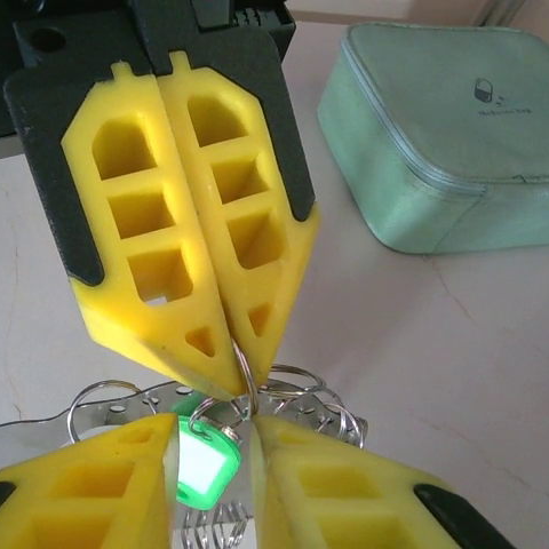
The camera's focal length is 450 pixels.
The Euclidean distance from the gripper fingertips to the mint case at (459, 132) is 0.377 m.
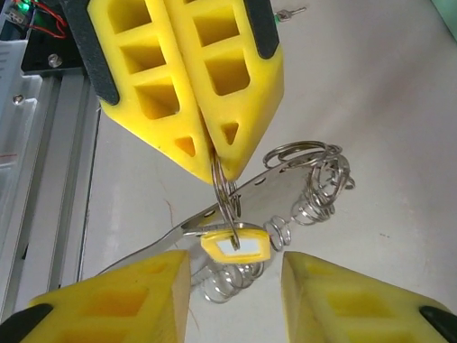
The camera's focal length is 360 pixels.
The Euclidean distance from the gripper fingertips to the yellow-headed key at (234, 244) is 0.012 m.
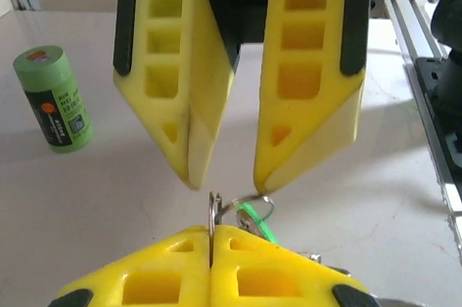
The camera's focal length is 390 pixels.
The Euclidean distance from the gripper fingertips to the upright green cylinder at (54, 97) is 0.323 m.
